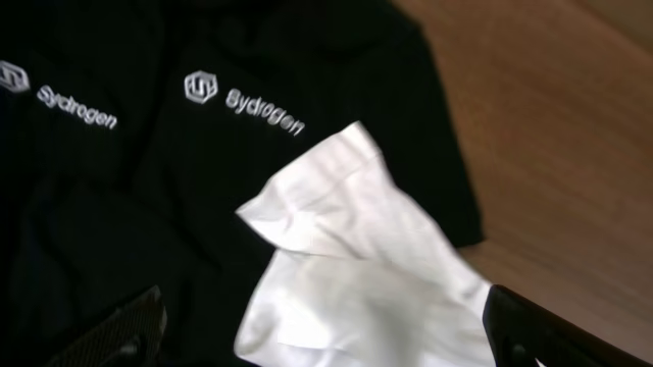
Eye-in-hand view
Input: How deep is the white cloth at (334, 199) relative to the fingertips, in the gripper's pointing direction in cm? No need to be exact. Number only.
Output: 11
